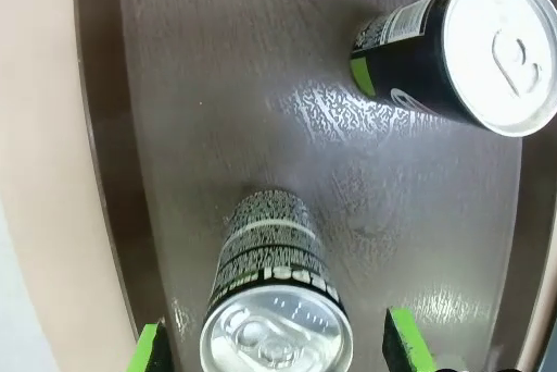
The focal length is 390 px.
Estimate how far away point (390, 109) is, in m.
0.212
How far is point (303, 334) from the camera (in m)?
0.126
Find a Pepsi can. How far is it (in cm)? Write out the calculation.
Pixel: (275, 300)
Edges: (202, 326), (328, 280)
Size in pixels = sqrt((328 - 202)**2 + (326 - 280)**2) = 134 px
True size ~ 4.5 cm
Distance from the camera = focal length * true size / size in pixels = 390 * 4.5 / 134 = 13.1 cm
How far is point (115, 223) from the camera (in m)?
0.208
